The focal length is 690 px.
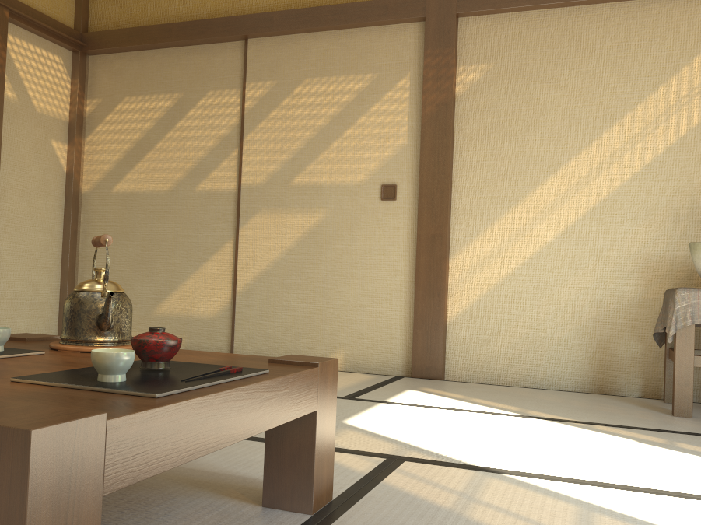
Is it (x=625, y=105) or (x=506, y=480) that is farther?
(x=625, y=105)

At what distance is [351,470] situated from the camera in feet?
6.49

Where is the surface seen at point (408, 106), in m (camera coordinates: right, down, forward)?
(0.36, -0.98, 4.37)

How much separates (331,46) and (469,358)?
2211 millimetres

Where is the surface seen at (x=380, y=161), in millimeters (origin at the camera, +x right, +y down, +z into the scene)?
(193, -645, 4414)

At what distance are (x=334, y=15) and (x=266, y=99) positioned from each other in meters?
0.71

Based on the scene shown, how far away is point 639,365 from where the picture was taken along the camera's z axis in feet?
12.6

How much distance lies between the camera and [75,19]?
17.0 ft

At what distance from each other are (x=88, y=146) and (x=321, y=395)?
4.27 metres

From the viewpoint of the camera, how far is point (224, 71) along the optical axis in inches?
191

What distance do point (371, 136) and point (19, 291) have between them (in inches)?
105

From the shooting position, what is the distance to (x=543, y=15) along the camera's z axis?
412 cm

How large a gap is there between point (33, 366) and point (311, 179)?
130 inches

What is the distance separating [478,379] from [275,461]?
8.87 feet

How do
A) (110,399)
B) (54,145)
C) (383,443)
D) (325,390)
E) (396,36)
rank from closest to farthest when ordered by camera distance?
(110,399) → (325,390) → (383,443) → (396,36) → (54,145)

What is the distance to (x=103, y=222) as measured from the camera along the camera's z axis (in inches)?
202

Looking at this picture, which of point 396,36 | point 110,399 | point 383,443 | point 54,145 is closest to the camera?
point 110,399

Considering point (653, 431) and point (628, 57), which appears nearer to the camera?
point (653, 431)

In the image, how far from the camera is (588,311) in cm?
395

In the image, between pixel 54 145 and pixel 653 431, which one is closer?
pixel 653 431

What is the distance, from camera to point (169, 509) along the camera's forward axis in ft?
5.14

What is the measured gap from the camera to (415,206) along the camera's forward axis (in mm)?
4322

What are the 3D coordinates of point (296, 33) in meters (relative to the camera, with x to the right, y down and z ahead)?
(-0.36, -1.54, 4.65)
